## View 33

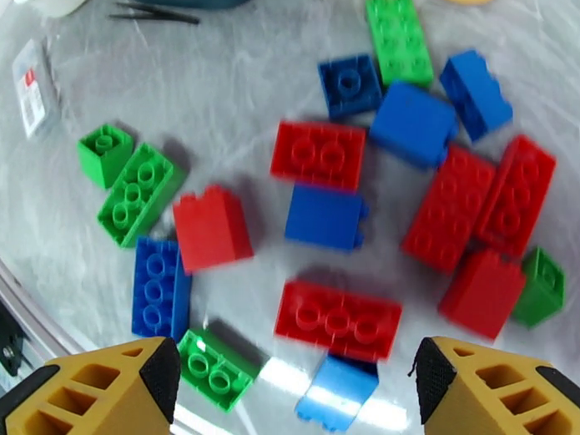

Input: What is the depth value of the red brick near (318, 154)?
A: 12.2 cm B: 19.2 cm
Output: B
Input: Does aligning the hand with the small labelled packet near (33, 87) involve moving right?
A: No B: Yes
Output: A
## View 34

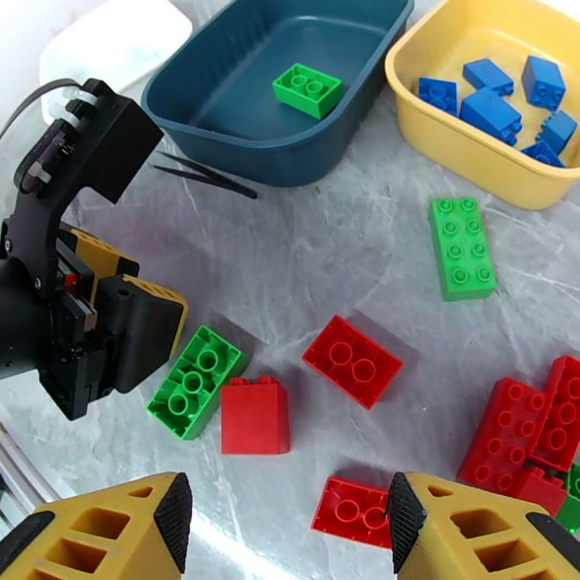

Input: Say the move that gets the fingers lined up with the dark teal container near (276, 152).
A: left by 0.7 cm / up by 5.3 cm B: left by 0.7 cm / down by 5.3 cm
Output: A
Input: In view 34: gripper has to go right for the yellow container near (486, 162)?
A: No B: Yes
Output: B
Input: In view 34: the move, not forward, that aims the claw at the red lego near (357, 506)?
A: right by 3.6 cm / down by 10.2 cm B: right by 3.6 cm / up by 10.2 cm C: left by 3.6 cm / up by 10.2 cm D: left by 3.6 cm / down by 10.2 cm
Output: A
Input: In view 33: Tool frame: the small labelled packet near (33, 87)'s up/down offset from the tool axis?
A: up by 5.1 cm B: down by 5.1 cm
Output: A
